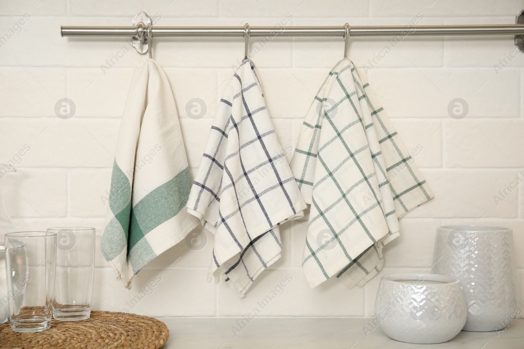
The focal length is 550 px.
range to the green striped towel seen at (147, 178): 840 mm
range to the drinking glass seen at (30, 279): 796 mm
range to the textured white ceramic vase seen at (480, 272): 823 mm
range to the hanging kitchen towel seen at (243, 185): 856 mm
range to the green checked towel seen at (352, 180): 842 mm
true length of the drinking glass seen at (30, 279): 146 mm
